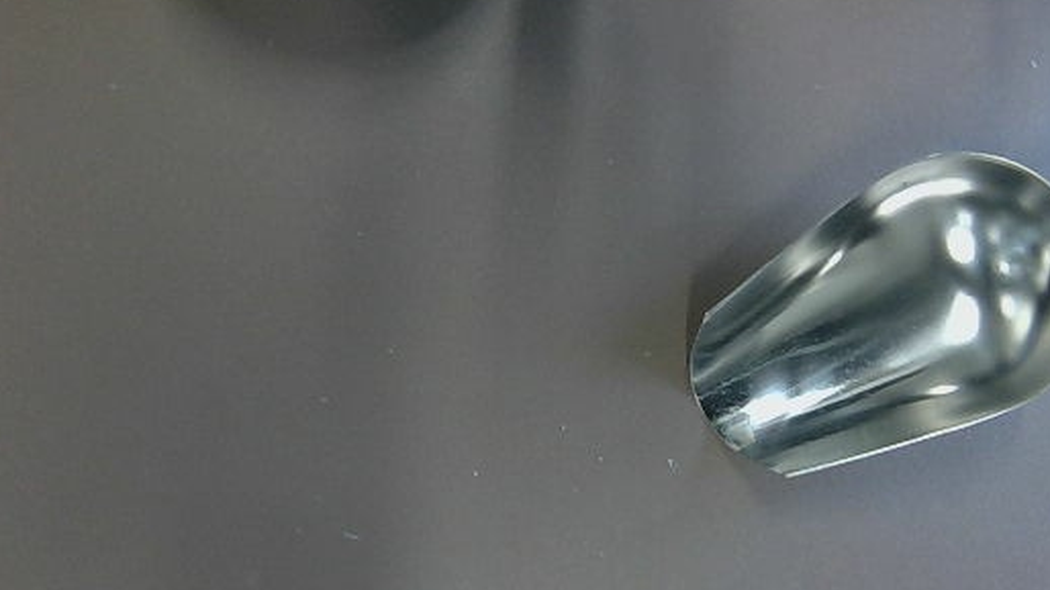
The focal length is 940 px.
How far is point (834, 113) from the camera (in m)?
0.387
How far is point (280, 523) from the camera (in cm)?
35.4
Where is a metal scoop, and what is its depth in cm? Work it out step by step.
Location: (934, 303)
Edge pixels: (921, 161), (1017, 402)
Size in the image = √((1017 − 921)² + (402 − 161)²) = 259 px
True size ≈ 9.5 cm
Distance = focal length × true size / size in the image = 940 × 9.5 / 259 = 34.5 cm
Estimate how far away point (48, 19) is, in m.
0.360
